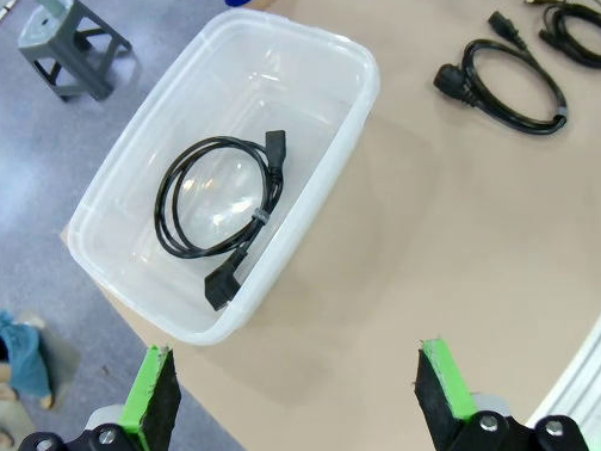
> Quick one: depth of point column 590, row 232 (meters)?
I'd estimate 0.43 meters.
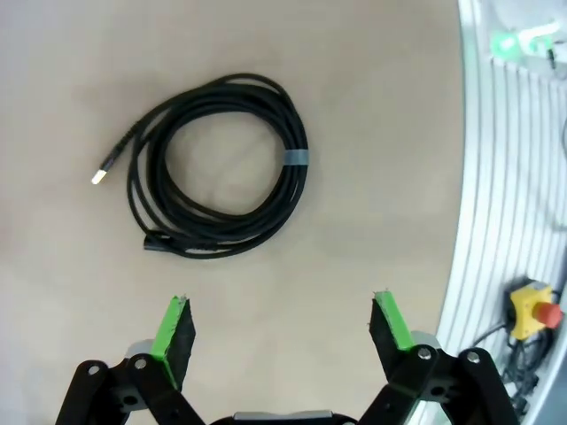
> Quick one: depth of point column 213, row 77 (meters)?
I'd estimate 0.22 meters.
